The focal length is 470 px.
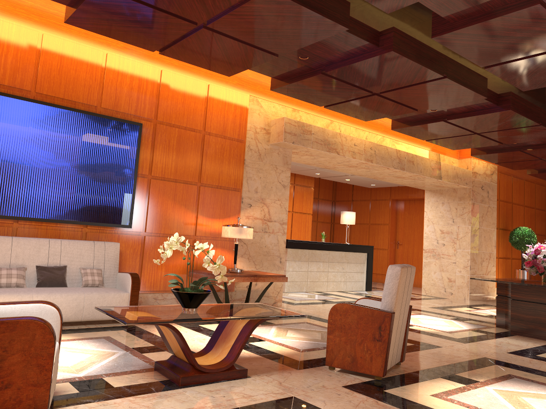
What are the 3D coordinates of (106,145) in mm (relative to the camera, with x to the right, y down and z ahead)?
(-2190, -526, 6209)

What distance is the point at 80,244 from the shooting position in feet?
18.8

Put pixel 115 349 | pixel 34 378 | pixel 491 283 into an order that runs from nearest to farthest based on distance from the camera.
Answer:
pixel 34 378 < pixel 115 349 < pixel 491 283

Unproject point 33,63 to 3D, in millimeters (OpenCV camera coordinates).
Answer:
(-2908, -1485, 5746)

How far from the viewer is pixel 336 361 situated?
13.4 feet

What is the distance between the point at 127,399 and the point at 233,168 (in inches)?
188

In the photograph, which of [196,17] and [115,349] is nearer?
[115,349]

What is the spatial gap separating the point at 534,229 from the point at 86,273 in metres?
13.7

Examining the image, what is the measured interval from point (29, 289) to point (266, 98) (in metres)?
4.71

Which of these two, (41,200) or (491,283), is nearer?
(41,200)

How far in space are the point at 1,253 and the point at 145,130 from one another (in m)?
2.41

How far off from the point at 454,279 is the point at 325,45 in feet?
27.4

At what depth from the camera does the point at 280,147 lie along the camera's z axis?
824 cm

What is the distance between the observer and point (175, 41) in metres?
5.47

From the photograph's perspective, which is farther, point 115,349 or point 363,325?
point 115,349

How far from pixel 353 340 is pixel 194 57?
3.81 m

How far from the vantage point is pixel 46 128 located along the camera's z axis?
5.75 metres

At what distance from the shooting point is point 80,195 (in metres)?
5.97

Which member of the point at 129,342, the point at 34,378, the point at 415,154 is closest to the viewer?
the point at 34,378

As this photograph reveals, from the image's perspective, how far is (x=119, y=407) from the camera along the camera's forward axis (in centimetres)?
293

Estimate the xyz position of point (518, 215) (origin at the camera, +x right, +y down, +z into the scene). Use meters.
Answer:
(7.26, 0.88, 13.97)

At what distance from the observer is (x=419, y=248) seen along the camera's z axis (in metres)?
14.5

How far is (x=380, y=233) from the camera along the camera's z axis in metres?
15.2
